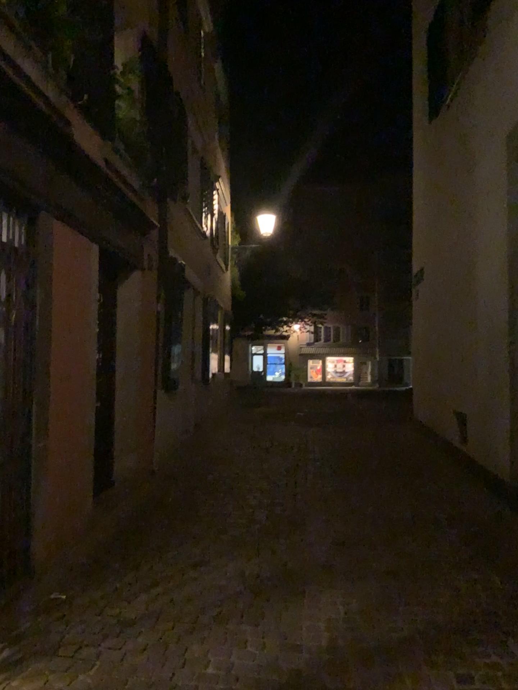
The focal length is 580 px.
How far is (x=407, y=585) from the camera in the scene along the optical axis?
129 inches

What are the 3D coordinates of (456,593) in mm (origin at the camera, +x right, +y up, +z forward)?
(1084, -1399, 3154)

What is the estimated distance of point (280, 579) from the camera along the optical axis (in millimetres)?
3361

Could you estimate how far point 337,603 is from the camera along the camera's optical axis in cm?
305

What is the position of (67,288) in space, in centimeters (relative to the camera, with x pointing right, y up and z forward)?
(-122, 31, 368)

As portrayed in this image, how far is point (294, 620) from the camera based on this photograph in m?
2.89

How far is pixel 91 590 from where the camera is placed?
314cm

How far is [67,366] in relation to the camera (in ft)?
12.1

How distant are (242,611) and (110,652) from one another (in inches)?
27.7

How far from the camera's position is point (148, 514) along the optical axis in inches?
176

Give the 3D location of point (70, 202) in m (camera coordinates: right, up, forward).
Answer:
(-1.21, 0.87, 3.72)

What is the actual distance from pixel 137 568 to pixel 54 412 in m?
1.08

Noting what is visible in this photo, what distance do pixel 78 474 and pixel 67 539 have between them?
1.36 feet

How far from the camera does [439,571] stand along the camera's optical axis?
3.44 meters

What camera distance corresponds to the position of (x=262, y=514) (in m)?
4.57
